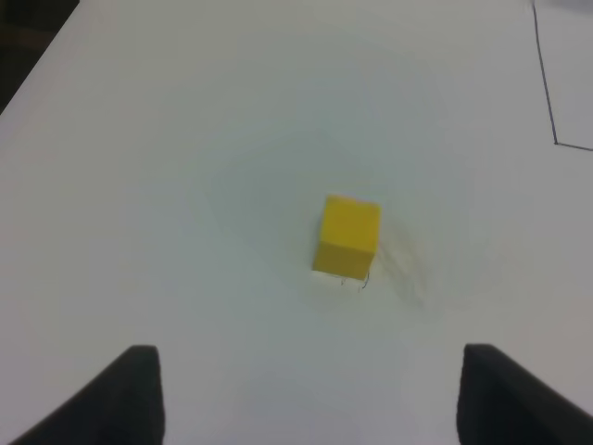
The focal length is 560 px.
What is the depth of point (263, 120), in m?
0.468
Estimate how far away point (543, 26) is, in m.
0.582
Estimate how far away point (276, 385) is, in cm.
35.2
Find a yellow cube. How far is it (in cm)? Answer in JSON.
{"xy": [348, 238], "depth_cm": 36.5}
